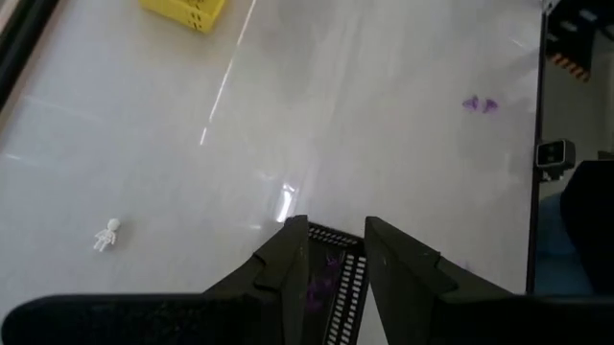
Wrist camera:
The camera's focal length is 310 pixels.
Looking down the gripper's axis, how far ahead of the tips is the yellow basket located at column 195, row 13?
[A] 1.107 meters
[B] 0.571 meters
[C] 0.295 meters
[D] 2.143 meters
C
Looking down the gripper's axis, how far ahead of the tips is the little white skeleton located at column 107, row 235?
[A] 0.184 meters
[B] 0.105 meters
A
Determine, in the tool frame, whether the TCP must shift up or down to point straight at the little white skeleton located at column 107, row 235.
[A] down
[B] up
A
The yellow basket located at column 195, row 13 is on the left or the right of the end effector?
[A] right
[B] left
B
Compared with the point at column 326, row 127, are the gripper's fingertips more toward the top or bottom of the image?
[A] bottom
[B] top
A
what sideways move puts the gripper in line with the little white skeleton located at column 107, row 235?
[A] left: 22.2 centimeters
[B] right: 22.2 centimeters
A
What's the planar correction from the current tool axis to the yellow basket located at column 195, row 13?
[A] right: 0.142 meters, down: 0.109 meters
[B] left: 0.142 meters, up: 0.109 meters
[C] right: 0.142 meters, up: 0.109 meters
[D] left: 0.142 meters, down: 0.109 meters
B
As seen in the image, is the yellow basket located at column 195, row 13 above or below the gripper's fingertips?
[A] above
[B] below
A
